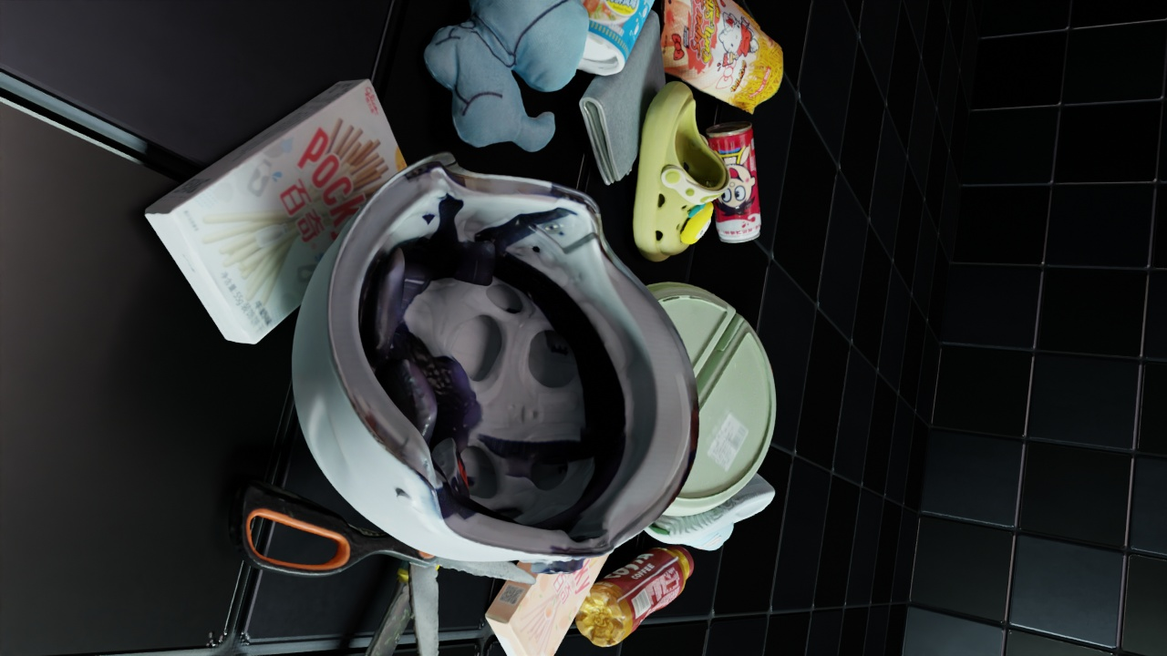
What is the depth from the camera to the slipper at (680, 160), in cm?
80.3
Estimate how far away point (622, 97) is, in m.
0.748
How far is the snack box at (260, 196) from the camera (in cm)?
47.9
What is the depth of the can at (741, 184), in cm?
98.2
